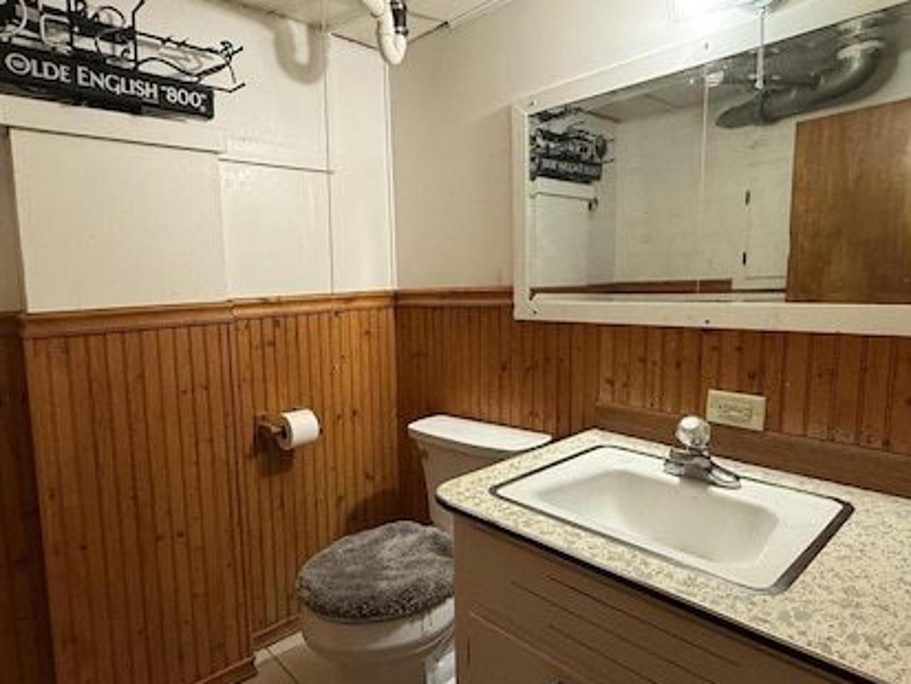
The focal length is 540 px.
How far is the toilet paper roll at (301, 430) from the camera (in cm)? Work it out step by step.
Opposite edges: (277, 437), (319, 437)
True size ~ 14.4 cm
Size in pixels = 319 - 277 = 42 px
Distance from the camera = focal length * true size / size in pixels = 540 * 14.4 / 42 = 185.1 cm
